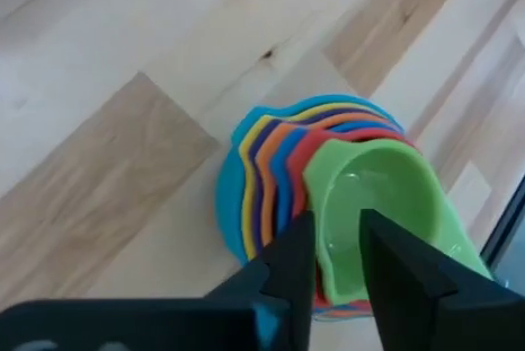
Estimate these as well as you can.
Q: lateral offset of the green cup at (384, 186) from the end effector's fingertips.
2.1cm right
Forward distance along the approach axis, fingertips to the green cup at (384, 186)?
around 3.0cm
